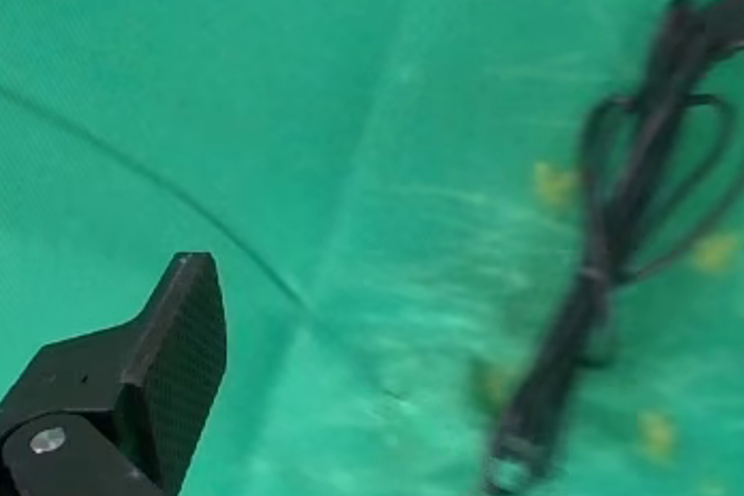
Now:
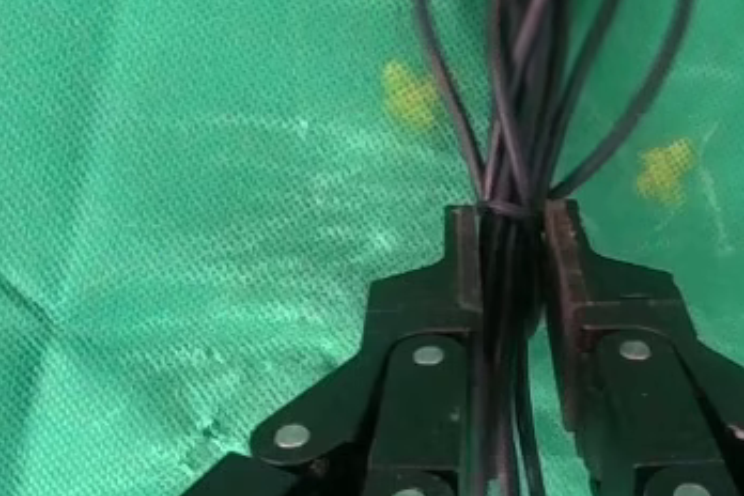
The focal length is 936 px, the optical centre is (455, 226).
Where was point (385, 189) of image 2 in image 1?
[526, 246]
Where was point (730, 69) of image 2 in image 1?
out of view
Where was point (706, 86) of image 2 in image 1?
out of view
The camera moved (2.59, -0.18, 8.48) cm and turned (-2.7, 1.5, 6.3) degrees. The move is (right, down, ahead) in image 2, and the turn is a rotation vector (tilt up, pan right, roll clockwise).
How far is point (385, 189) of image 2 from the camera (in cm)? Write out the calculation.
Match in image 1: (526, 246)
Lens distortion: small
With the camera's turn undone = (526, 246) rotated by (2.7, -1.5, -6.3) degrees = (501, 195)
Parallax in x = 501 - 385 = 116 px
Pixels from centre = 501 - 455 = 46 px
Depth = (focal length × move right - pixels from centre × move ahead) / parallax = (936 × 2.59 - 46 × 8.48) / 116 = (2424.24 - 390.08) / 116 = 2034.16 / 116 = 17.5 cm
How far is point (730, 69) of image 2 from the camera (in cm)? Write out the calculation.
Match in image 1: out of view, so can't triangulate
Depth by eye ≈ 19.3 cm
